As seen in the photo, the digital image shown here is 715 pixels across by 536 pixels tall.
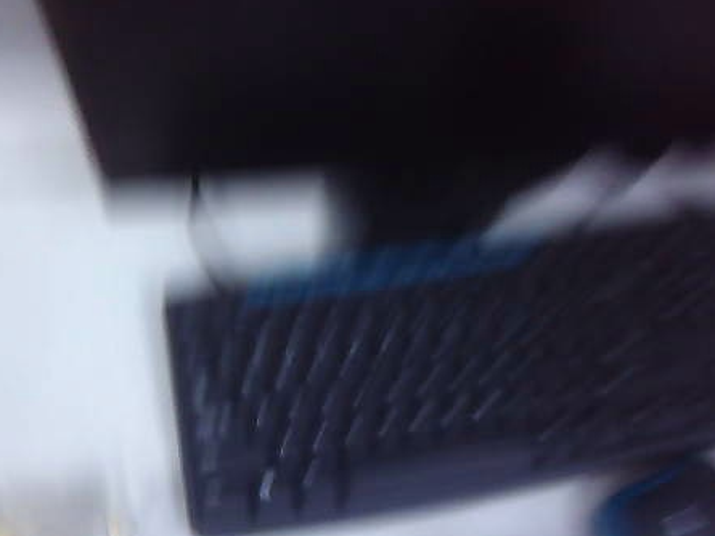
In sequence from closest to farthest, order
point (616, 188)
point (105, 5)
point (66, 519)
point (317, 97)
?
point (105, 5)
point (317, 97)
point (66, 519)
point (616, 188)

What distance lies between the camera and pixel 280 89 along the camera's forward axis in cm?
32.6

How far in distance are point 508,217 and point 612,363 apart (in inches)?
4.39

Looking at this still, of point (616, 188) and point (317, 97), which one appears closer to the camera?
point (317, 97)

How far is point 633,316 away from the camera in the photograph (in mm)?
442

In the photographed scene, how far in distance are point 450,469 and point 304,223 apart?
0.185 m

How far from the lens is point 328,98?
0.338 meters

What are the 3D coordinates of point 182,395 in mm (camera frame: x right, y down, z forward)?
(-96, 70, 392)

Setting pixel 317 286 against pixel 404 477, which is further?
pixel 317 286

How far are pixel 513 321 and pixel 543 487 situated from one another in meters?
0.095

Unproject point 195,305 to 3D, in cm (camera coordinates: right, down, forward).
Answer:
(-9.2, 2.1, 41.0)

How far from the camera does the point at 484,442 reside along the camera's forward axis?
1.320 ft

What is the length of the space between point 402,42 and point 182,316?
0.193 metres

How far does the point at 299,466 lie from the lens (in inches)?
15.15

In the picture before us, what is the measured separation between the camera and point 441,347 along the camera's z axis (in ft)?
1.373

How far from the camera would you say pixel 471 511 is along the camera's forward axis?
408mm

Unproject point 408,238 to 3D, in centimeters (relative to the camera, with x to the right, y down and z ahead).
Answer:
(3.1, -1.8, 45.0)

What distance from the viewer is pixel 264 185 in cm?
39.2

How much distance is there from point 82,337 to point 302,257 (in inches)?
5.70

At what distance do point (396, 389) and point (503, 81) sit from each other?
0.171 metres

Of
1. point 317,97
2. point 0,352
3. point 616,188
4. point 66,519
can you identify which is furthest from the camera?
point 616,188

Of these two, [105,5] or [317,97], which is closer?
[105,5]

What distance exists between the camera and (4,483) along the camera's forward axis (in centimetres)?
38.4
